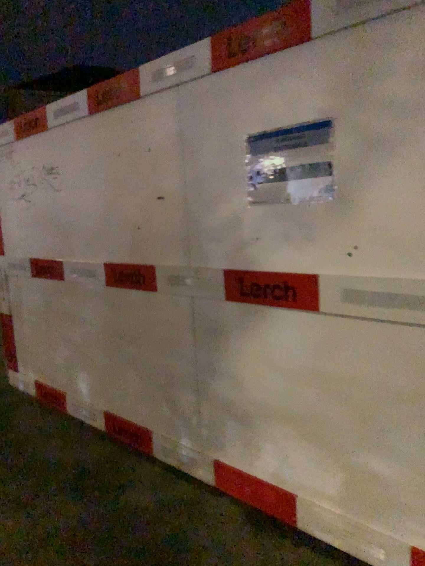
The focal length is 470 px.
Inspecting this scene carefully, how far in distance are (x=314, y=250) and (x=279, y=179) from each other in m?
0.32

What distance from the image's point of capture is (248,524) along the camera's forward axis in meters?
2.18

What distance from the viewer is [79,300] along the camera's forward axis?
10.5ft

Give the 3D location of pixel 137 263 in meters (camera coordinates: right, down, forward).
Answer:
(-0.42, -0.08, 2.67)

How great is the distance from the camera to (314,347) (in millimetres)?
1910

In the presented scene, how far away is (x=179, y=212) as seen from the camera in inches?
93.4

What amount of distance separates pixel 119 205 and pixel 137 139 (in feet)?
1.30

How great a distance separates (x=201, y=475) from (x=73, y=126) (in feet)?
7.17

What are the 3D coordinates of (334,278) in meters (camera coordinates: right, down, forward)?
(0.46, 0.01, 1.79)

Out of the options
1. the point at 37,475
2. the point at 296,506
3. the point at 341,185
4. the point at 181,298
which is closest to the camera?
the point at 341,185

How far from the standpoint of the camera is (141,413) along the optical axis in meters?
2.86

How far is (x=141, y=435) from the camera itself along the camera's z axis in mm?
2834

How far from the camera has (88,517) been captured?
7.32ft

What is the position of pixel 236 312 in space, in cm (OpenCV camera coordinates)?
(12, 16, 218)

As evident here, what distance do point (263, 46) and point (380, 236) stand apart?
0.88m

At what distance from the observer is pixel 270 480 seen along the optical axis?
2172mm

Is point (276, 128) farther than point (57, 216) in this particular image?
No

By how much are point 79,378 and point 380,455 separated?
222 cm

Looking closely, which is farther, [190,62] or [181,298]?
[181,298]

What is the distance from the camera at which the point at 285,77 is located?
1.83 metres

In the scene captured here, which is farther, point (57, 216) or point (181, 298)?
point (57, 216)

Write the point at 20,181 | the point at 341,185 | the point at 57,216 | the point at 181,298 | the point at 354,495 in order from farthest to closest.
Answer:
the point at 20,181 → the point at 57,216 → the point at 181,298 → the point at 354,495 → the point at 341,185

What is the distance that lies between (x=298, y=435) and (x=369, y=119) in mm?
1294
